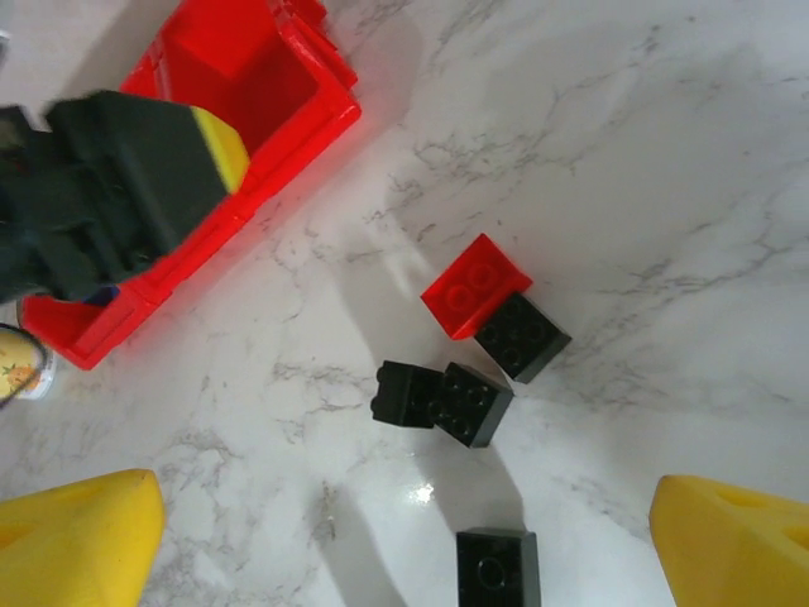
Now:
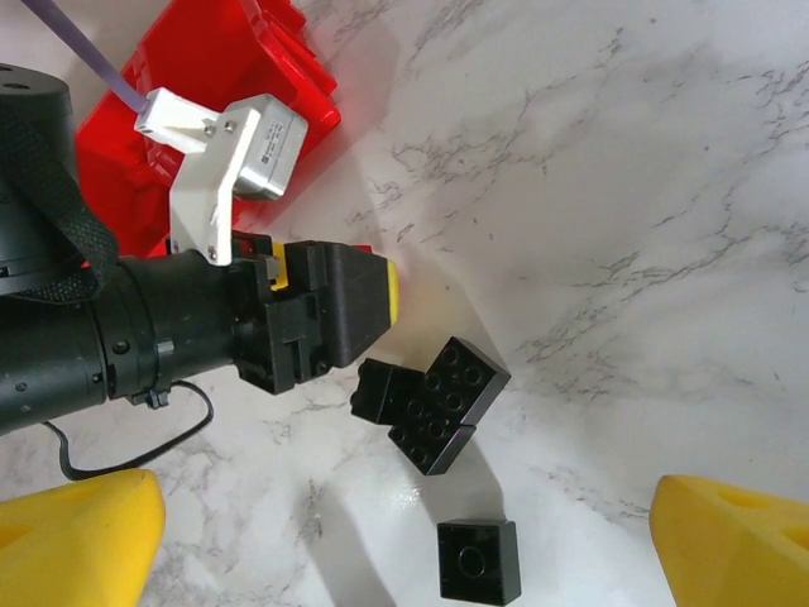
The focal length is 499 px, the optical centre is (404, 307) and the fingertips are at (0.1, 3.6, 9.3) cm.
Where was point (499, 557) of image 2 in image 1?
[520, 568]
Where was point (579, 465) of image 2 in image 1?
[604, 478]
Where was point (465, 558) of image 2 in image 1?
[485, 569]
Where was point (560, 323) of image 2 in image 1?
[586, 330]
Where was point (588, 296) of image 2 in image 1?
[616, 303]
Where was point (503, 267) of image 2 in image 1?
[527, 270]
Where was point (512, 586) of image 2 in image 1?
[532, 598]
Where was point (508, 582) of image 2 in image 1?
[528, 594]
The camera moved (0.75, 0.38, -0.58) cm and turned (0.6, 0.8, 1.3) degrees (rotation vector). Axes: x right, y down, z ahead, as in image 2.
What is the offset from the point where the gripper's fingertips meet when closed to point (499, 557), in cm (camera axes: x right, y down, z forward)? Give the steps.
In image 1: (520, 568)
Lens distortion: small
Without the rotation = (520, 568) rotated by (-0.6, -0.8, -1.3) degrees = (519, 571)
Parallax in x = 519 - 499 = 20 px
Pixels from centre = 519 - 404 = 115 px
Depth = (focal length * move right - pixels from centre * move ahead) / parallax = (499 * 0.75 - 115 * (-0.58)) / 20 = (374.25 - (-66.7)) / 20 = 440.95 / 20 = 22.0 cm
Right of the camera = (x - centre x) * depth / focal length = (499 - 404) * 22.0 / 499 = 4.2 cm
Down from the camera = (y - centre y) * depth / focal length = (557 - 307) * 22.0 / 499 = 11.0 cm
From the fingertips = (right, down, depth) - fingertips = (4.2, 11.0, 22.0) - (0.1, 3.6, 9.3) = (4.1, 7.4, 12.7) cm
If I closed now, would that point be between the fingertips? no
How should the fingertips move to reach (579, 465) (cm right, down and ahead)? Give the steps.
In image 1: (604, 478)
Lens distortion: small
Without the rotation = (604, 478) rotated by (-0.6, -0.8, -1.3) degrees = (601, 478)
Parallax in x = 601 - 579 = 22 px
Pixels from centre = 601 - 404 = 197 px
Depth = (focal length * move right - pixels from centre * move ahead) / parallax = (499 * 0.75 - 197 * (-0.58)) / 22 = (374.25 - (-114.26)) / 22 = 488.51 / 22 = 22.2 cm
Right of the camera = (x - centre x) * depth / focal length = (579 - 404) * 22.2 / 499 = 7.8 cm
Down from the camera = (y - centre y) * depth / focal length = (465 - 307) * 22.2 / 499 = 7.0 cm
From the fingertips = (right, down, depth) - fingertips = (7.8, 7.0, 22.2) - (0.1, 3.6, 9.3) = (7.7, 3.4, 12.9) cm
If I closed now, would that point be between the fingertips? no
